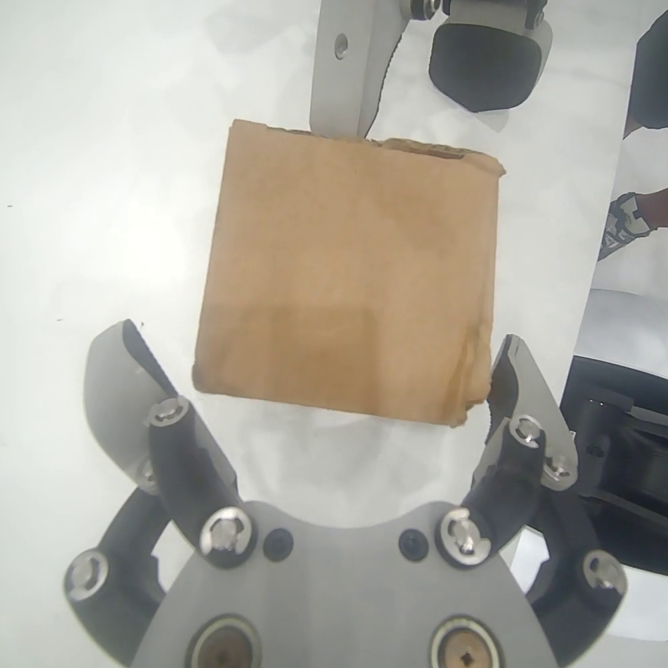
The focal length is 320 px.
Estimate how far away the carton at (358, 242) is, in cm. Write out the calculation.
Actual size ≈ 8.7 cm
Endpoints: (335, 409), (373, 141)
Size in pixels = √((373 - 335)² + (409 - 141)²) = 271 px
Depth = focal length · actual size / size in pixels = 320 · 8.7 / 271 = 10.3 cm
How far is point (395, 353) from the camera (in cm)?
10.1
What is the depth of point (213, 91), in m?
0.179
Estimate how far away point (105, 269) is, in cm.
17.1
